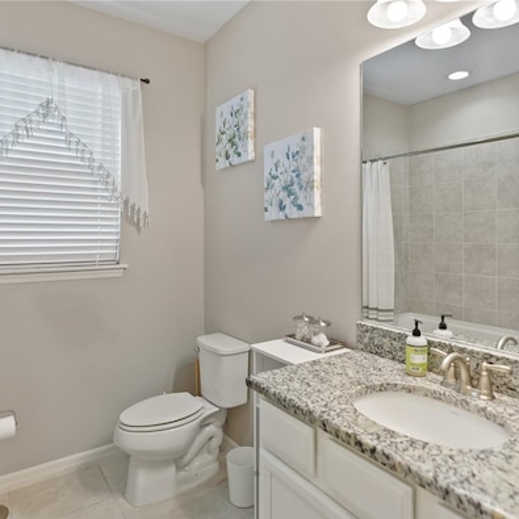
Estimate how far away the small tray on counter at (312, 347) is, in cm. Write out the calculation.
Edges: (283, 338), (345, 347)
True span ~ 27.5 cm
Apparent span = sqrt((345 - 283)**2 + (347 - 338)**2) = 63 px
Focal length ~ 400 px
Distance from the camera = focal length * true span / apparent span = 400 * 27.5 / 63 = 174.6 cm
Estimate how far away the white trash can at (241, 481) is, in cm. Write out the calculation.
Edges: (240, 446), (240, 507)
True span ~ 31.3 cm
Apparent span = 507 - 446 = 61 px
Distance from the camera = focal length * true span / apparent span = 400 * 31.3 / 61 = 205.2 cm
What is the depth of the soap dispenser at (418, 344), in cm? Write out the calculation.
Edges: (418, 320), (415, 376)
True span ~ 19.3 cm
Apparent span = sqrt((418 - 415)**2 + (376 - 320)**2) = 56 px
Distance from the camera = focal length * true span / apparent span = 400 * 19.3 / 56 = 137.9 cm
